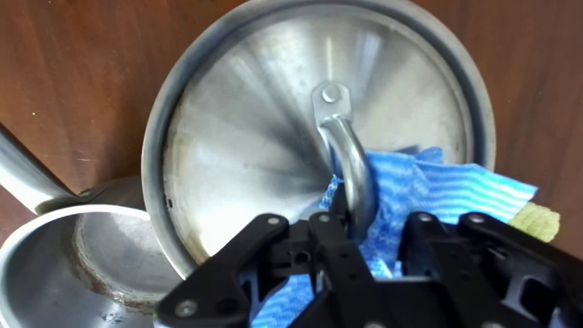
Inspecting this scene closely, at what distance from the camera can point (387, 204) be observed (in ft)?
0.467

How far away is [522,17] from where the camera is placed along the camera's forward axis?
0.251 metres

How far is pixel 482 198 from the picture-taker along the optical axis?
155 mm

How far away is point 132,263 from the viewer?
11.51 inches

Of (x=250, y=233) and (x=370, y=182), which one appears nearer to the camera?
(x=250, y=233)

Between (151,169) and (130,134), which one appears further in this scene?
(130,134)

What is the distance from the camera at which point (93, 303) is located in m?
0.278

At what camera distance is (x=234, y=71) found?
0.168 metres

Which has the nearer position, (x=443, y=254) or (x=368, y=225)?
(x=443, y=254)

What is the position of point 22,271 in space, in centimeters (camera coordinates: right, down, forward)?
(-18.1, 7.0, 22.3)

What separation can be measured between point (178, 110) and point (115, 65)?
0.372 ft

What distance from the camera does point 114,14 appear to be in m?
0.238

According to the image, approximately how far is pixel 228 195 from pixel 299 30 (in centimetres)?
9.4

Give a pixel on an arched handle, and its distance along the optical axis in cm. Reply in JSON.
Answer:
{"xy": [358, 182], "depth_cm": 14.2}

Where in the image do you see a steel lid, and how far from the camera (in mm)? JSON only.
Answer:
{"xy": [236, 150], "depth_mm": 179}

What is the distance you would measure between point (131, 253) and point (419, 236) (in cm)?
25.7

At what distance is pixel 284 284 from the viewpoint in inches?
4.80

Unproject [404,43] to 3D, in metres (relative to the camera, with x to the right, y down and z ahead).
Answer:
(0.055, -0.061, 0.166)

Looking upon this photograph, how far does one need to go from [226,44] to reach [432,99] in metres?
0.109

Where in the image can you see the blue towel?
[437,189]
